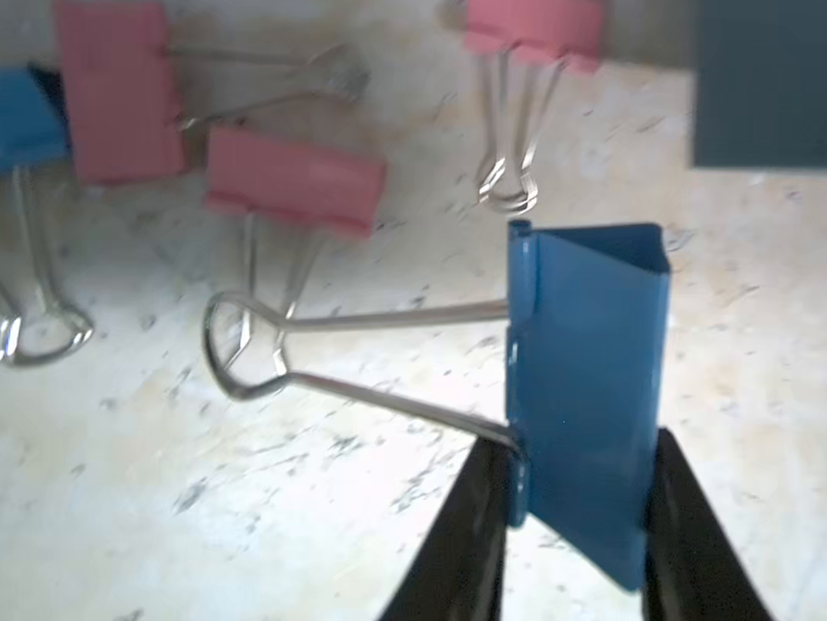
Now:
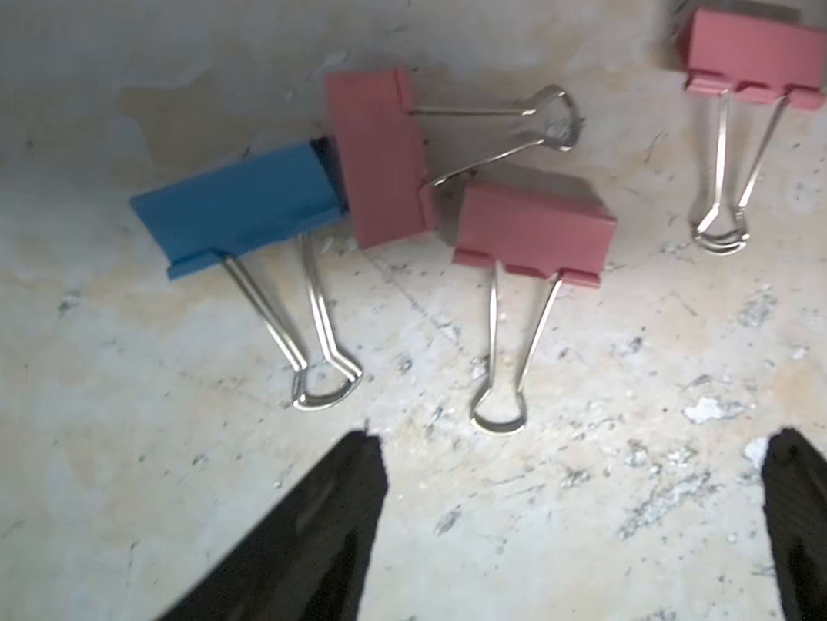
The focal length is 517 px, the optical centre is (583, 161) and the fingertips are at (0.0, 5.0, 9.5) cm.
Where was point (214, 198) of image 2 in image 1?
out of view
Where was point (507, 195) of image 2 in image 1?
[262, 135]
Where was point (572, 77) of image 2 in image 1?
[357, 32]
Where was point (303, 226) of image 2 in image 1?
[19, 160]
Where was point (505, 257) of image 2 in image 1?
[260, 200]
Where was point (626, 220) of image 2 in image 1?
[408, 175]
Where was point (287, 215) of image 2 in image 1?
out of view
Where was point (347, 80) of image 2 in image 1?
[80, 8]
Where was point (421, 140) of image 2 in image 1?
[175, 80]
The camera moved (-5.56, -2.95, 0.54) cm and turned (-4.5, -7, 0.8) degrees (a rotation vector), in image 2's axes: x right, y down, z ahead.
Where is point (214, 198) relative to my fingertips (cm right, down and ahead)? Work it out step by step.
Same point in image 1: out of view, so can't triangulate
Depth ≈ 15.1 cm
Right of the camera = (x − centre x) × depth ÷ focal length = (214 − 583) × 15.1 ÷ 517 = -10.8 cm
Down from the camera = (y − centre y) × depth ÷ focal length = (198 − 161) × 15.1 ÷ 517 = 1.1 cm
From the fingertips = (right, down, depth) − fingertips = (-10.8, 1.1, 15.1) − (0.0, 5.0, 9.5) = (-10.8, -3.9, 5.6) cm
Between the fingers? no
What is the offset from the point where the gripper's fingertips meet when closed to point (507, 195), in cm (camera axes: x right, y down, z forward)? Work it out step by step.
Same point in image 1: (262, 135)
Lens distortion: small
With the camera's turn undone = (262, 135) rotated by (4.5, 7, -0.8) degrees = (341, 101)
Shift in x = 341 − 507 = -166 px
Pixels from centre = 341 − 583 = -242 px
Depth = (focal length × move right − pixels from centre × move ahead) ÷ shift = (517 × (-5.56) − (-242) × 0.54) ÷ (-166) = (-2874.52 − (-130.68)) ÷ (-166) = -2743.84 ÷ (-166) = 16.5 cm
Right of the camera = (x − centre x) × depth ÷ focal length = (507 − 583) × 16.5 ÷ 517 = -2.4 cm
Down from the camera = (y − centre y) × depth ÷ focal length = (195 − 161) × 16.5 ÷ 517 = 1.1 cm
From the fingertips = (right, down, depth) − fingertips = (-2.4, 1.1, 16.5) − (0.0, 5.0, 9.5) = (-2.4, -3.9, 7.0) cm
Between the fingers? no
